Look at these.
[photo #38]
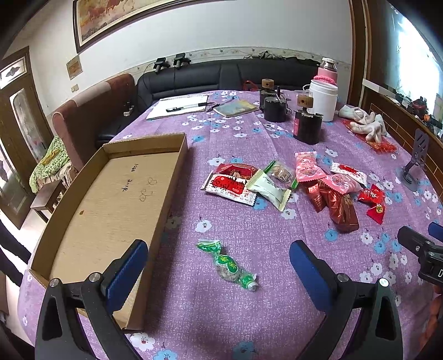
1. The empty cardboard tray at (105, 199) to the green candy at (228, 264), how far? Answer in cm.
22.4 centimetres
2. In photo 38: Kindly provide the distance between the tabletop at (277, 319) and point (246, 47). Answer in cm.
178.1 centimetres
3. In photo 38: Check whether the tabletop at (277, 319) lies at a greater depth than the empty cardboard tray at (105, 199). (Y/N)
N
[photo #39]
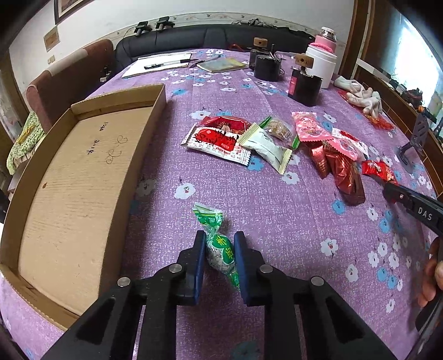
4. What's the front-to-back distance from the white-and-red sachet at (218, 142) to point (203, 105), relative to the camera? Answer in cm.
5.5 centimetres
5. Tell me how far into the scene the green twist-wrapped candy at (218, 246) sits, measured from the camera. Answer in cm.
10.7 centimetres
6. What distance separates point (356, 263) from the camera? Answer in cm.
11.3 centimetres
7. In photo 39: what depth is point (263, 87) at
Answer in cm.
28.0 centimetres
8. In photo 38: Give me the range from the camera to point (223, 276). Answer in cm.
14.6 centimetres
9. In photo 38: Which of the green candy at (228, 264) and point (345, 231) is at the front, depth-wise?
the green candy at (228, 264)
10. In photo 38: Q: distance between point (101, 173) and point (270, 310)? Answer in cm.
37.0 centimetres
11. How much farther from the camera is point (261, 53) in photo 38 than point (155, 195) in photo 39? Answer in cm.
99.6 centimetres
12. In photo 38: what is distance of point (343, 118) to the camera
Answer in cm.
38.7 centimetres
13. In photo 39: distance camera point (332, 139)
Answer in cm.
15.2 centimetres
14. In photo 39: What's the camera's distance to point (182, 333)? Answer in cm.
8.8 centimetres
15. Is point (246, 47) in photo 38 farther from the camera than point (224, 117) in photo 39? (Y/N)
Y
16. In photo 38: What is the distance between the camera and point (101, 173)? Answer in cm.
29.3 centimetres
